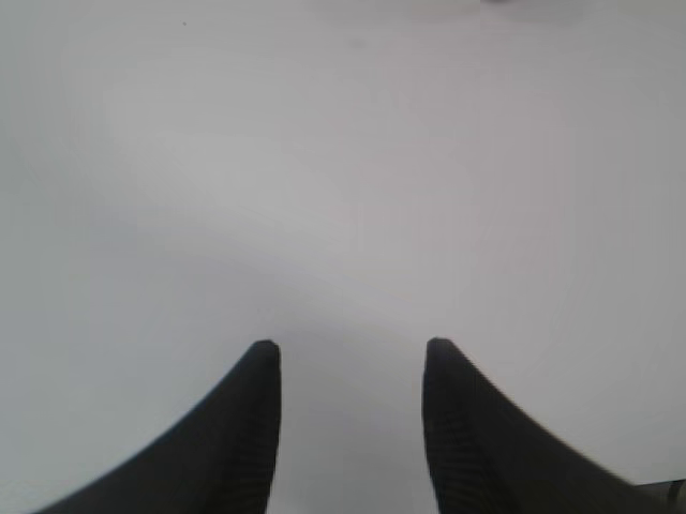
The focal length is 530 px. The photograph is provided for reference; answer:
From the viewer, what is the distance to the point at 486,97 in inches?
11.36

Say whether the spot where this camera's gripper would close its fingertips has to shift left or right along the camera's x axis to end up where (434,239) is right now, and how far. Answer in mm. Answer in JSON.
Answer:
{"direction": "right", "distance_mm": 47}

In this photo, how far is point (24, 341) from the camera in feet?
0.826

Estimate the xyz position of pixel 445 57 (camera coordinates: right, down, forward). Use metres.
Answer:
(0.055, -0.098, 0.284)

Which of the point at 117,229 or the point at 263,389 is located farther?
the point at 117,229

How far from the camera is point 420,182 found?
28.3cm

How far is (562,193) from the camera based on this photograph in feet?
0.975

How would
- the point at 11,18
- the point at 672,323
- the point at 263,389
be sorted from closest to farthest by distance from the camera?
the point at 263,389 → the point at 11,18 → the point at 672,323

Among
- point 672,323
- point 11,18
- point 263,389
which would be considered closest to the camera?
point 263,389

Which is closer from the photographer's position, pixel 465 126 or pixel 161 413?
pixel 161 413

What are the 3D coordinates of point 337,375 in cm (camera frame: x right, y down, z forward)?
(-0.3, 7.1, 27.7)

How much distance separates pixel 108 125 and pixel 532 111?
8.71 inches

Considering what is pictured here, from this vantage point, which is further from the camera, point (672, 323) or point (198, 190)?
point (672, 323)

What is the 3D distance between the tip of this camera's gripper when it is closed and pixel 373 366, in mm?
165

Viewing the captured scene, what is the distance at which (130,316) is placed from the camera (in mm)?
259

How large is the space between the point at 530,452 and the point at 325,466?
0.223 meters

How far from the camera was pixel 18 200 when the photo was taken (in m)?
0.250

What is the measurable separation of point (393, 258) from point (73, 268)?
159mm

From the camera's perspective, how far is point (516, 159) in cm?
29.2

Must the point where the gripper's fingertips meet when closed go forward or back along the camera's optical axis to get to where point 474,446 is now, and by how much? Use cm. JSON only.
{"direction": "back", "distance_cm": 3.9}

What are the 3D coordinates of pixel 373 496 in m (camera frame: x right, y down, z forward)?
(0.016, 0.136, 0.281)

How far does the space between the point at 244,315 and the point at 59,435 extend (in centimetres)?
10.3

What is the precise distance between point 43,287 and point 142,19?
0.449 feet

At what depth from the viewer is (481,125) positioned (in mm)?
288

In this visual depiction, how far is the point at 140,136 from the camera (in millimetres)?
259

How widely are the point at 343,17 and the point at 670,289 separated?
9.51 inches

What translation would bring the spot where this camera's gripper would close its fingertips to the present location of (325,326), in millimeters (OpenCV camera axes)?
(-12, 14, 155)
